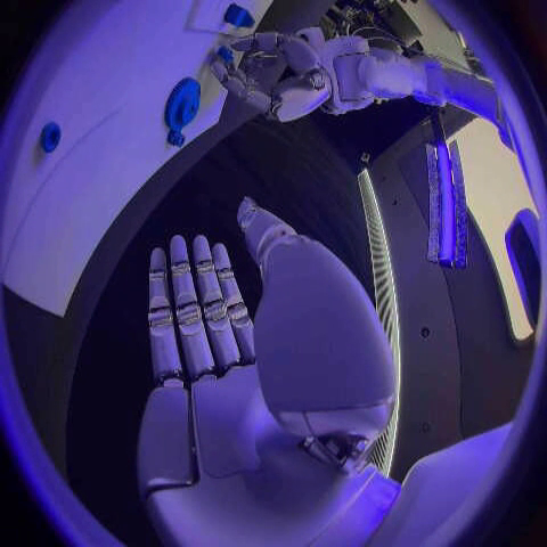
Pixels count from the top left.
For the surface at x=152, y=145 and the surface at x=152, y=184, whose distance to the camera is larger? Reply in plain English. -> The surface at x=152, y=184 is the farther one.
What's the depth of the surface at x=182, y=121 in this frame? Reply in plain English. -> It's roughly 14.3 cm from the lens.
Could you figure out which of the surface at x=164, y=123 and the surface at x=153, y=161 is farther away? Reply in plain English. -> That's the surface at x=153, y=161.
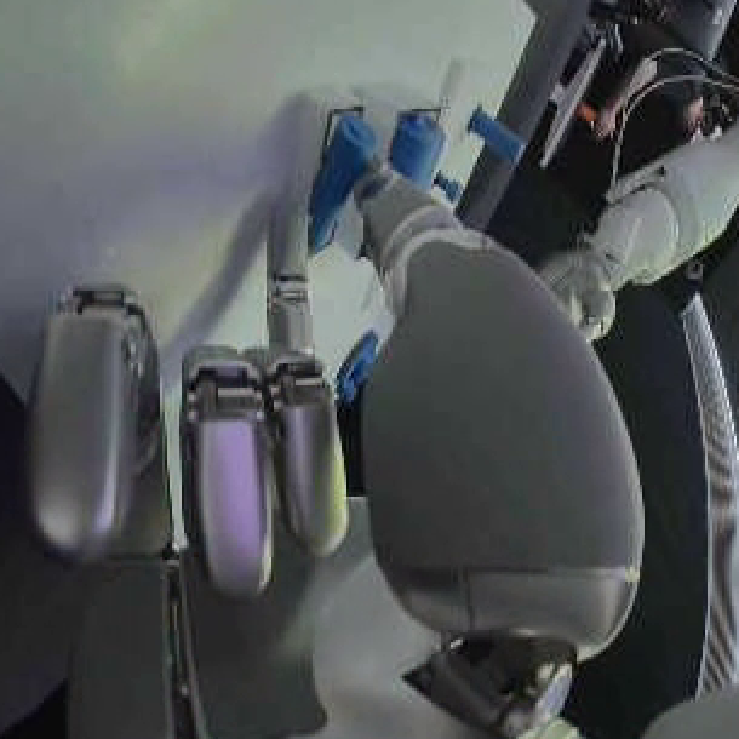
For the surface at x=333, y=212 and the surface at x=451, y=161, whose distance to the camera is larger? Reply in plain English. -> The surface at x=451, y=161 is the farther one.
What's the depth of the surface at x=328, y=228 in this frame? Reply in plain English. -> It's roughly 13.4 cm from the lens.
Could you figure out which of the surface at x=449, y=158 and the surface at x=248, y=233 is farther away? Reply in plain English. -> That's the surface at x=449, y=158.
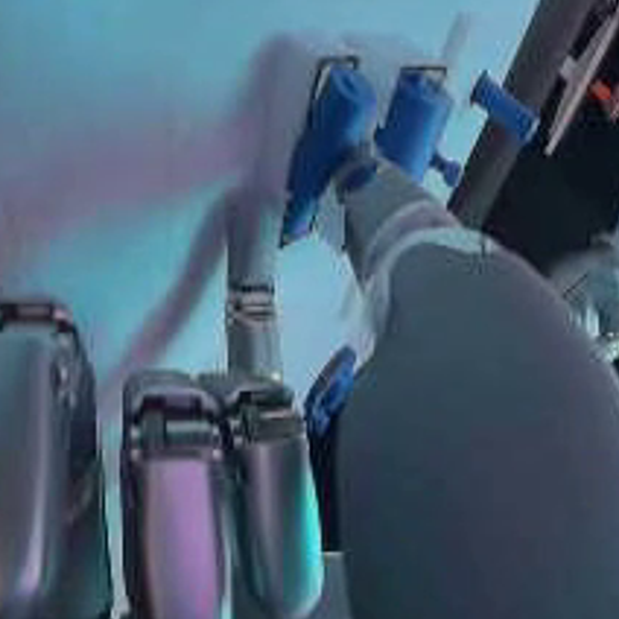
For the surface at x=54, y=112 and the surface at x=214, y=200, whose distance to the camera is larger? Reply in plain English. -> The surface at x=214, y=200 is the farther one.
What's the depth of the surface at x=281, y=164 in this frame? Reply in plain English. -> It's roughly 12.6 cm from the lens.
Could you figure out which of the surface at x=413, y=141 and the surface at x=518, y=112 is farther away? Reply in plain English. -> That's the surface at x=518, y=112.
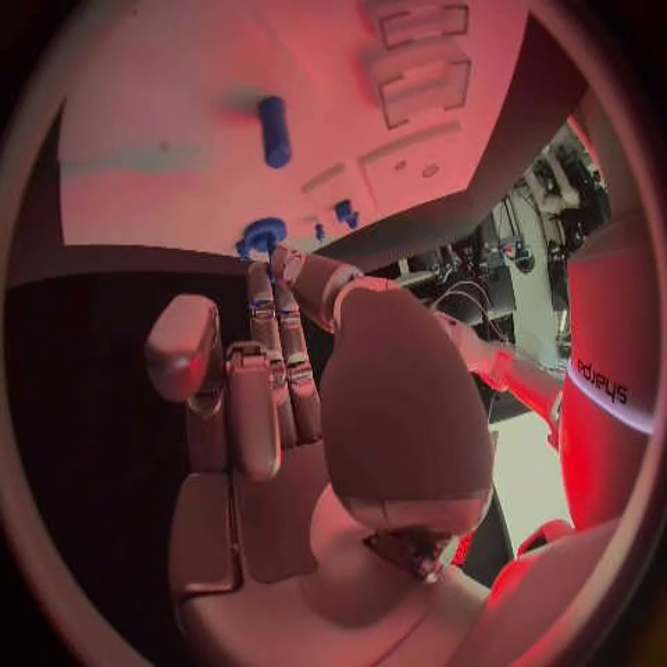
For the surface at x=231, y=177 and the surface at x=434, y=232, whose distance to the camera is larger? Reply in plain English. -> The surface at x=434, y=232 is the farther one.
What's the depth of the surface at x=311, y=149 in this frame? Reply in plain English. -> It's roughly 13.7 cm from the lens.
